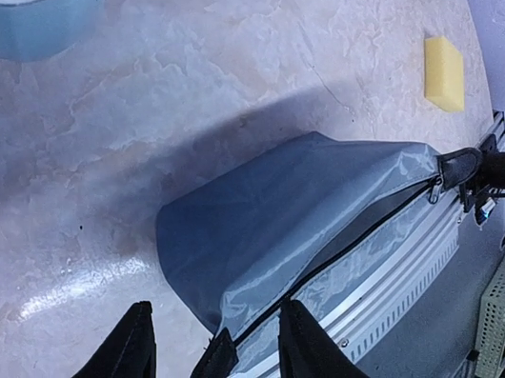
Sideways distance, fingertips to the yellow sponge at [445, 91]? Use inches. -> Right by 11.2 in
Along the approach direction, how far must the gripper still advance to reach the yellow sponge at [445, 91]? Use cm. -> Approximately 27.2 cm
